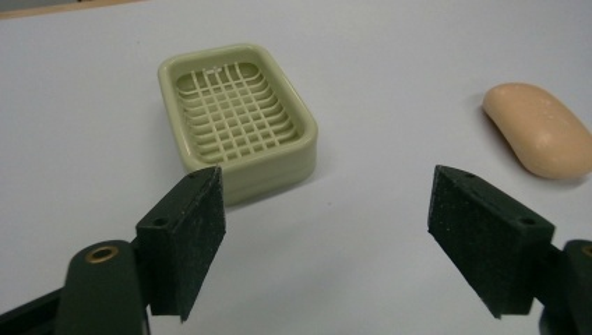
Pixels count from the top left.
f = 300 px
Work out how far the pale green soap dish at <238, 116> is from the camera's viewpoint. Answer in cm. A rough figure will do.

About 21 cm.

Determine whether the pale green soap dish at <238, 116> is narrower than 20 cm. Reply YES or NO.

YES.

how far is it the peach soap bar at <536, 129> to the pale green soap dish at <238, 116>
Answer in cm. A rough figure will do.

About 21 cm.

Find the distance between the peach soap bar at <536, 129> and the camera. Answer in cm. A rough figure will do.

About 21 cm.

